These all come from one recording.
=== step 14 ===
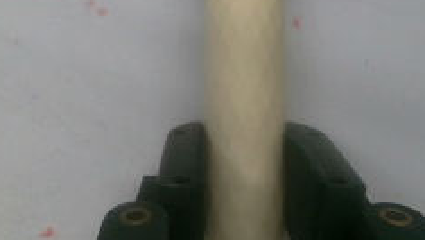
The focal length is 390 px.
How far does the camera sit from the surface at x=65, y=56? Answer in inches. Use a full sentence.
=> Measured from the camera, the surface at x=65, y=56 is 5.5 inches away.
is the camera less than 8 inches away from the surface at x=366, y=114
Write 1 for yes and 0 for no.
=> 1
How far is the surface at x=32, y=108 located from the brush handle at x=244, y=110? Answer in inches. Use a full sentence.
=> The vector from the surface at x=32, y=108 to the brush handle at x=244, y=110 has a length of 3.1 inches.
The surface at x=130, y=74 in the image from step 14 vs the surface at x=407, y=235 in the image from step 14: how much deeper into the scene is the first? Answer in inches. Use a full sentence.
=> Subtracting the depth of the surface at x=407, y=235 in the image from step 14 from that of the surface at x=130, y=74 in the image from step 14 gives 2.8 inches.
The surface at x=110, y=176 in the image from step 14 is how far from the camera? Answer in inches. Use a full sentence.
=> As far as I can tell, the surface at x=110, y=176 in the image from step 14 is 4.8 inches from the camera.
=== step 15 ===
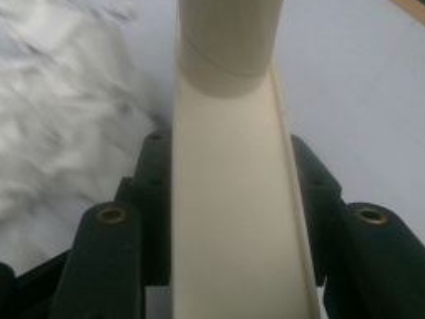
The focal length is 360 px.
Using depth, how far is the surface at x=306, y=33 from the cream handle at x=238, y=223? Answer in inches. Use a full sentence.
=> The surface at x=306, y=33 and the cream handle at x=238, y=223 are 8.5 inches apart.
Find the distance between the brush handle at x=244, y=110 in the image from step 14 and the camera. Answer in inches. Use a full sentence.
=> The z-distance from the camera to the brush handle at x=244, y=110 in the image from step 14 is 3.6 inches.
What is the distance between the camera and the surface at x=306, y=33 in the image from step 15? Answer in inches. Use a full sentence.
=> In camera coordinates, the surface at x=306, y=33 in the image from step 15 has a depth of 10.1 inches.
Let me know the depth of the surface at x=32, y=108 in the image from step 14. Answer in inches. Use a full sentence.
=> The surface at x=32, y=108 in the image from step 14 has a depth from the camera of 5.2 inches.
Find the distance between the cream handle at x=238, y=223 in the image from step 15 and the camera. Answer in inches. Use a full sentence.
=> The distance from the camera to the cream handle at x=238, y=223 in the image from step 15 is 3.0 inches.
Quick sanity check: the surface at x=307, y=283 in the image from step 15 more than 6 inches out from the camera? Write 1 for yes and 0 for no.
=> 0
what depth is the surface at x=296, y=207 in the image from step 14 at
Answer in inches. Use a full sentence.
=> The surface at x=296, y=207 in the image from step 14 has a depth from the camera of 3.3 inches.
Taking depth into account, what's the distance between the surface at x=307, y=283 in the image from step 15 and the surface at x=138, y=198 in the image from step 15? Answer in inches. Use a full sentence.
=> distance from the surface at x=307, y=283 in the image from step 15 to the surface at x=138, y=198 in the image from step 15 is roughly 1.5 inches
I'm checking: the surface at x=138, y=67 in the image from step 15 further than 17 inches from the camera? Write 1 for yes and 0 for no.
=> 0
